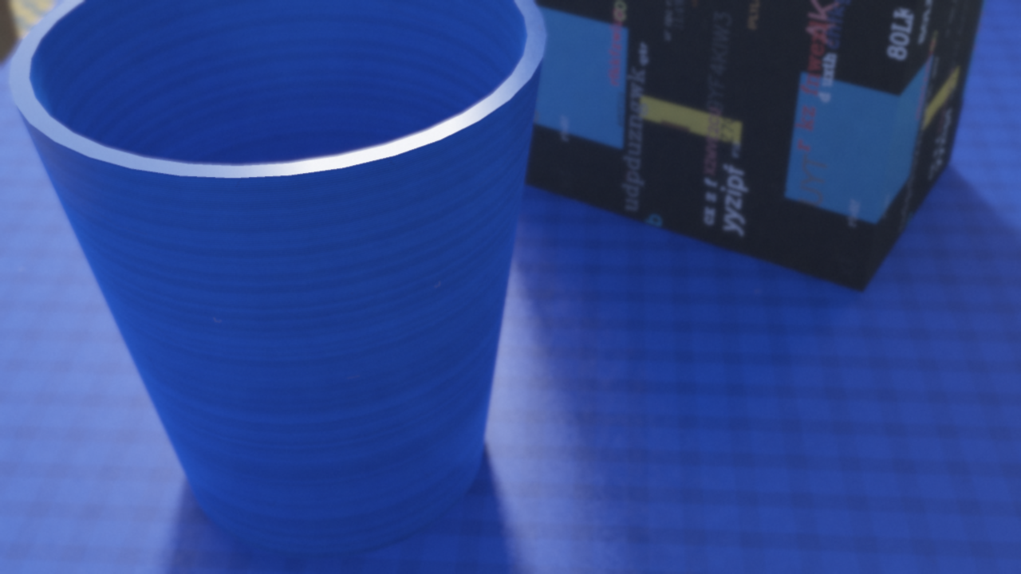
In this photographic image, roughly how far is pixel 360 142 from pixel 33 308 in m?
0.096

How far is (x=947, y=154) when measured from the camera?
32.8 cm

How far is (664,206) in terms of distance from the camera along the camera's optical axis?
30.9cm

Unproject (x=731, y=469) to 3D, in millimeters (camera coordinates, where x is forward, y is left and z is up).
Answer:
(248, -43, -35)

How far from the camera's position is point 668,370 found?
272mm

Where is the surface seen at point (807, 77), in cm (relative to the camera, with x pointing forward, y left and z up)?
(27.0, -6.2, 4.4)

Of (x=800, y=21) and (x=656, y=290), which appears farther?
(x=656, y=290)

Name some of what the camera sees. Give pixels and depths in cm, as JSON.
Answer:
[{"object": "cup", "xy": [304, 272], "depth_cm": 18.1}]

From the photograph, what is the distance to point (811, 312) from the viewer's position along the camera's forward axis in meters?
0.287

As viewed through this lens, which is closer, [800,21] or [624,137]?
[800,21]

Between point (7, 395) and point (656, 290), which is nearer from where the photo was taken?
point (7, 395)

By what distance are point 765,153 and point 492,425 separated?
0.087 m

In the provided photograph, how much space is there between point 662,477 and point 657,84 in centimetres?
9.4

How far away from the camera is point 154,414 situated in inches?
10.37

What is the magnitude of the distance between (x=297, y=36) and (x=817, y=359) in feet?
0.416

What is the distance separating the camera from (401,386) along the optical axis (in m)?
0.205

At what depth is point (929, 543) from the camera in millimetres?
233

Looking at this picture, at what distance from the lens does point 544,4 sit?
29.6cm
